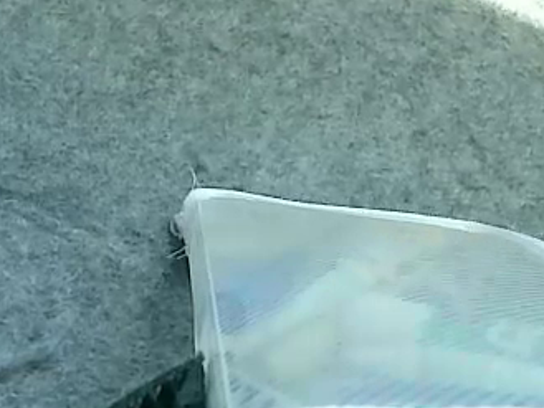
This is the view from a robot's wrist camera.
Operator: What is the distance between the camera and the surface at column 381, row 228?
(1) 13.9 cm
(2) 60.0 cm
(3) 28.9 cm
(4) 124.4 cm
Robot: 3
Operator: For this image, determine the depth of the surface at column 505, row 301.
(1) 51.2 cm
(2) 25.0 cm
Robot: 2
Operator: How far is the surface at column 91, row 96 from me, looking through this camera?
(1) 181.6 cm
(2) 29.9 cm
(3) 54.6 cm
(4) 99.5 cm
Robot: 2
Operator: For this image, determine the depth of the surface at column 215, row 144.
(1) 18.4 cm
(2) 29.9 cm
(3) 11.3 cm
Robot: 2
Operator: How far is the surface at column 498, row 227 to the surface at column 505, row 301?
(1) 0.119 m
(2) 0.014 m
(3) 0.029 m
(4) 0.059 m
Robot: 4
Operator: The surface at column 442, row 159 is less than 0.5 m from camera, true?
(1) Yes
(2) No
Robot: 1
